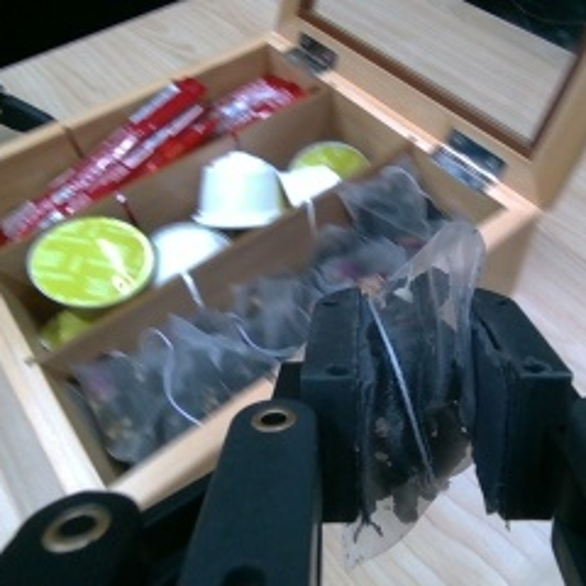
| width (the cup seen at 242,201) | 4 centimetres |
